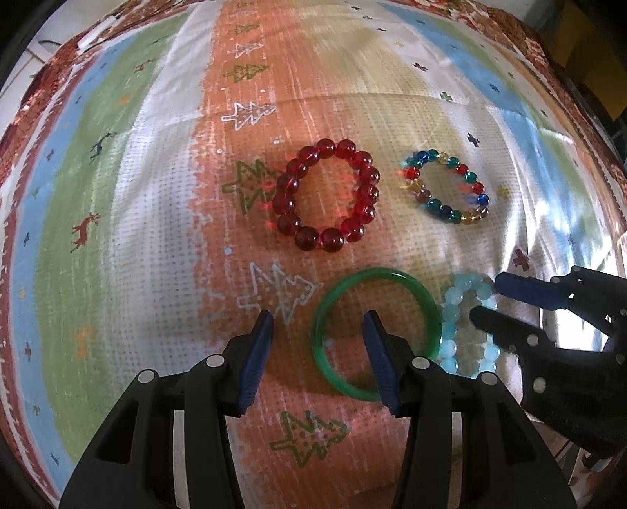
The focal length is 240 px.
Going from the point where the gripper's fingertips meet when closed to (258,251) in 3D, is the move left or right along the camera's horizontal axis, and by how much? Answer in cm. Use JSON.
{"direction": "left", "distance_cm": 3.2}

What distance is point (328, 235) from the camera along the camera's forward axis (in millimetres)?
129

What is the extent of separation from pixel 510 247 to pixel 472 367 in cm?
9.8

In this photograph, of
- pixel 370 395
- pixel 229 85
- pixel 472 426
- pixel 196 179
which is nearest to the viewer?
pixel 472 426

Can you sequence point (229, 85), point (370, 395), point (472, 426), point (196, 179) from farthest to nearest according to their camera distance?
1. point (229, 85)
2. point (196, 179)
3. point (370, 395)
4. point (472, 426)

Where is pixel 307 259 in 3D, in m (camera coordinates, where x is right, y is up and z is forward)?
(-0.005, -0.001, 0.130)

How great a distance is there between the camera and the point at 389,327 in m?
0.12

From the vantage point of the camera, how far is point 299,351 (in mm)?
117

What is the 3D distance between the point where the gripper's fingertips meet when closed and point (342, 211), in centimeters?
6.5

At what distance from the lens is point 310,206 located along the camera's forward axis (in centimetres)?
13.8

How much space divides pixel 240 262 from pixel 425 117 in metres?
0.19

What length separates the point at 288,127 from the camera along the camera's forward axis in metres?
0.15

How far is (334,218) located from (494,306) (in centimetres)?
12.5

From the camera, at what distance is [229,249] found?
0.13m

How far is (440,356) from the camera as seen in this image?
0.394ft

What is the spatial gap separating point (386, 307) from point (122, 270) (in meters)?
0.16

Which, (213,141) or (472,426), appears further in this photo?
(213,141)

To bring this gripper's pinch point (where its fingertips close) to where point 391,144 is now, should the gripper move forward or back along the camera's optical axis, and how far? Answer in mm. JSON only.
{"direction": "forward", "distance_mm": 25}

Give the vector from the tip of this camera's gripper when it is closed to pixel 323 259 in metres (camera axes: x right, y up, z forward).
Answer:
(0.003, 0.034, 0.000)

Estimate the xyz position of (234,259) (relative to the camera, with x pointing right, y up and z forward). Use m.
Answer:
(-0.045, 0.000, 0.125)

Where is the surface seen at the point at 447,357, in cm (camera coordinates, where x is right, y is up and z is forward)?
(7.7, -5.9, 12.0)

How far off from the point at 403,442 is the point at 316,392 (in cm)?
6.5

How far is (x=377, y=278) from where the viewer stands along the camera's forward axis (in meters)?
0.13

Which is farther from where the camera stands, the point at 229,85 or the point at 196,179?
the point at 229,85

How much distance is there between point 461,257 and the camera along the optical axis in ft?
0.46

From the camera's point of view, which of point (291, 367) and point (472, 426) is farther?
point (291, 367)

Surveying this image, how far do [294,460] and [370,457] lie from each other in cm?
4.3
